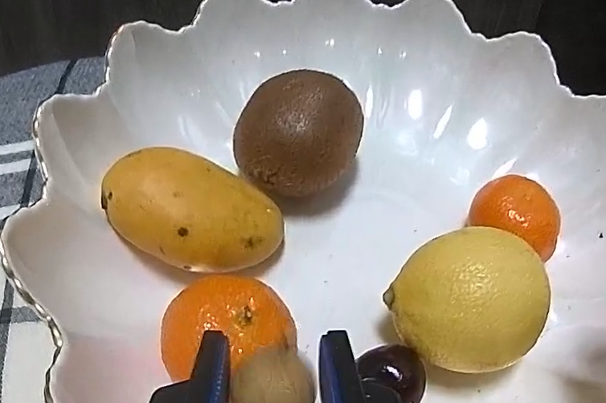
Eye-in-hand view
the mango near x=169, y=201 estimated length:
7.3 centimetres.
